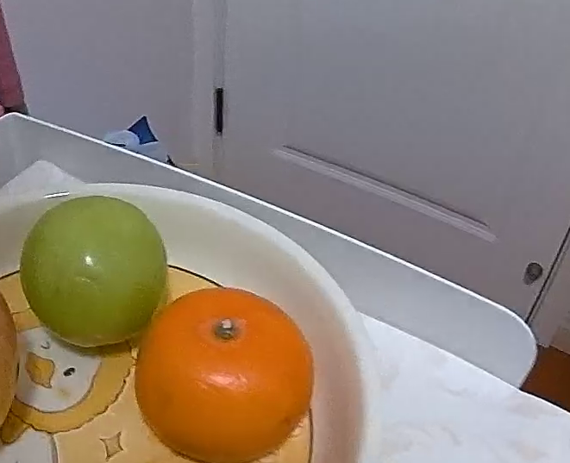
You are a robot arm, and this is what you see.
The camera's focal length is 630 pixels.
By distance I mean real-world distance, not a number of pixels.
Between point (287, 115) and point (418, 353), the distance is 109.6 centimeters.
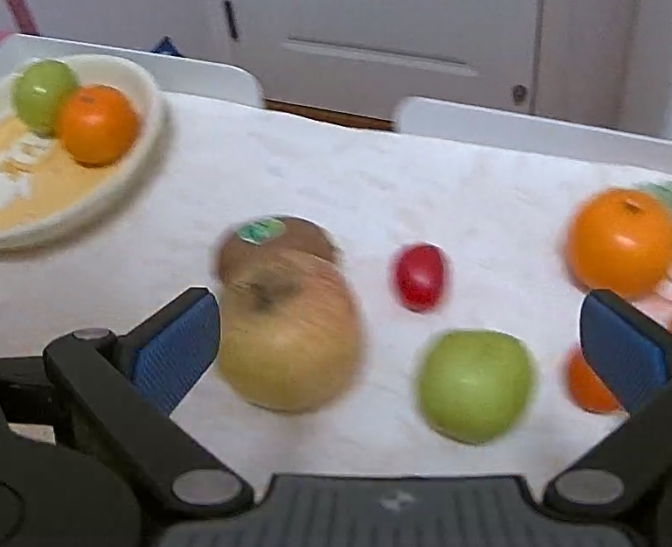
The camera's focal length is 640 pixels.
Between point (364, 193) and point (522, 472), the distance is 19.5 centimeters.
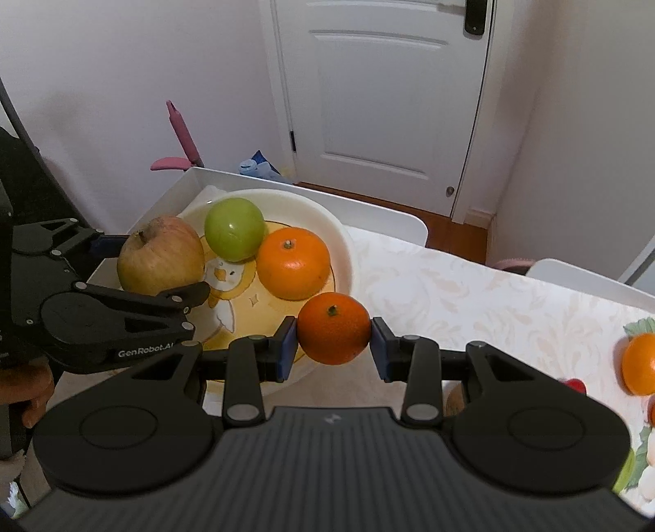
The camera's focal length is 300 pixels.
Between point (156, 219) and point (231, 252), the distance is 7.0 centimeters.
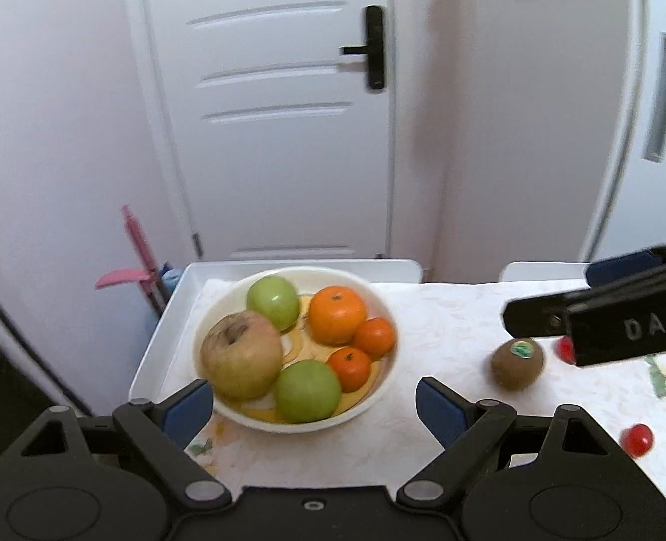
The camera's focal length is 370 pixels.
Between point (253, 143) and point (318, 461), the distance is 111.5 centimeters.
